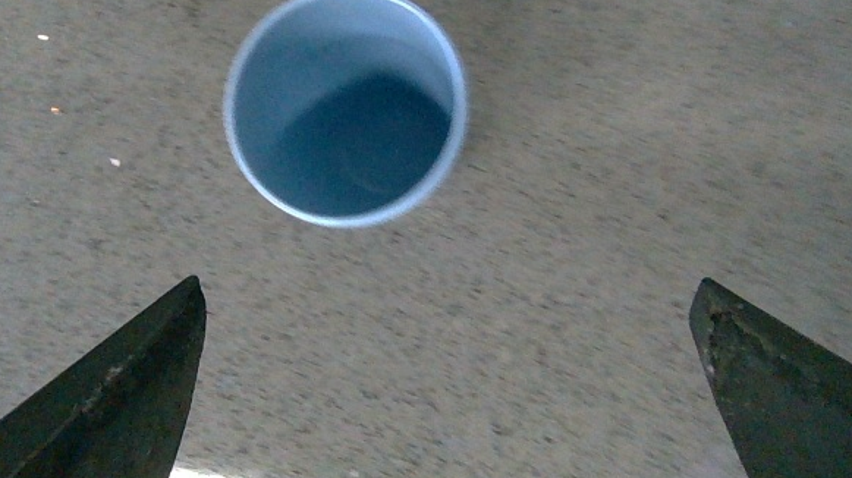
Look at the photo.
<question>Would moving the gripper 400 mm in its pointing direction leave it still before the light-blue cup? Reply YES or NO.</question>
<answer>NO</answer>
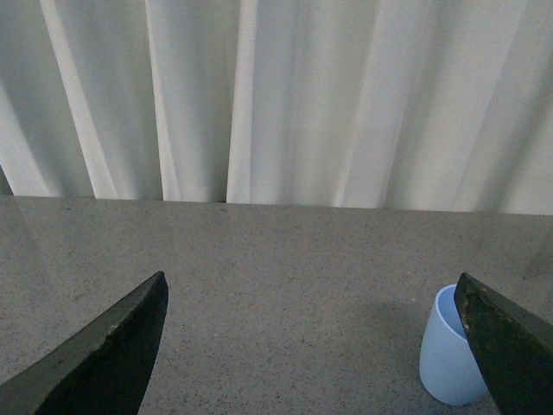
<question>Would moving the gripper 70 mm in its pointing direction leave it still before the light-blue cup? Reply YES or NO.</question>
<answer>YES</answer>
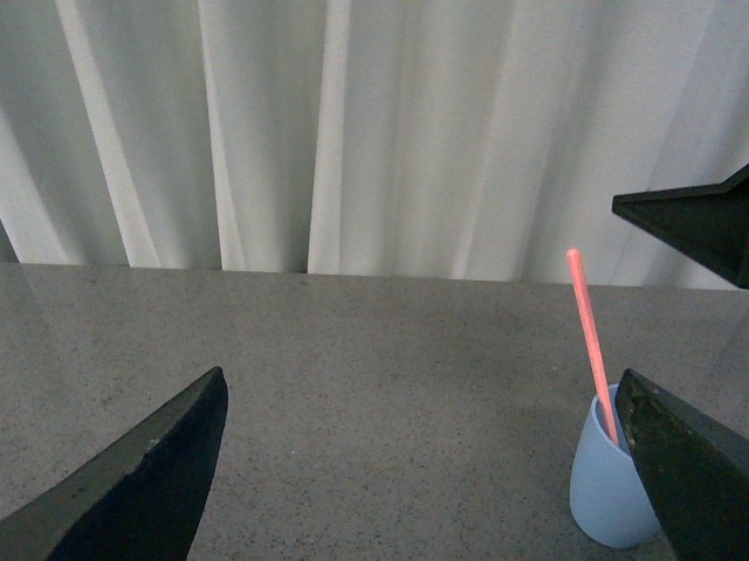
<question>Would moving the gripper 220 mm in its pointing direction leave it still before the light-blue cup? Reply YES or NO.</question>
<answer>NO</answer>
